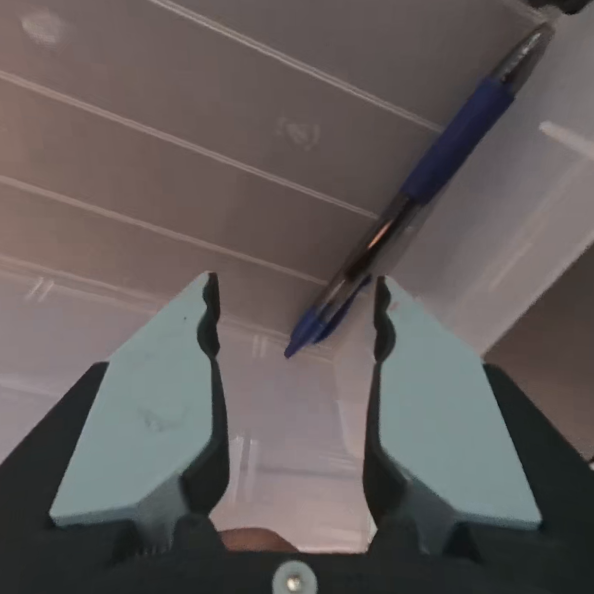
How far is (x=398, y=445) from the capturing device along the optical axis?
0.071 metres

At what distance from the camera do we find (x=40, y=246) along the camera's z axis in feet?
0.508

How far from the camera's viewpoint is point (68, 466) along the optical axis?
6.7 centimetres

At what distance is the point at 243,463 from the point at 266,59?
132 millimetres

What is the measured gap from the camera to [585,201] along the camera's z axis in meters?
0.095

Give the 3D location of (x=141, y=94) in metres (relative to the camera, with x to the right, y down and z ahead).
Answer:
(-0.047, -0.061, 0.123)

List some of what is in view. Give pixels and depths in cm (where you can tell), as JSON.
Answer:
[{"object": "clear plastic bin", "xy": [589, 158]}, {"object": "blue pen", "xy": [433, 169], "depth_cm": 12.9}]

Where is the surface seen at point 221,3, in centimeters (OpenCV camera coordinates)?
(-2.0, -7.9, 11.0)

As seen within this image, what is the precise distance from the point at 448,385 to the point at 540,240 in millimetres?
49

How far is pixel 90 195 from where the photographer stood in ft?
0.467

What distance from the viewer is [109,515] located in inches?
2.37

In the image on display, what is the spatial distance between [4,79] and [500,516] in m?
0.167

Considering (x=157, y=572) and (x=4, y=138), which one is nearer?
(x=157, y=572)

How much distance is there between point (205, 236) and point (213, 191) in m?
0.019

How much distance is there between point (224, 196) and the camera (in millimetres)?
143

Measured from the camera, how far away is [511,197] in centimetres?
11.0
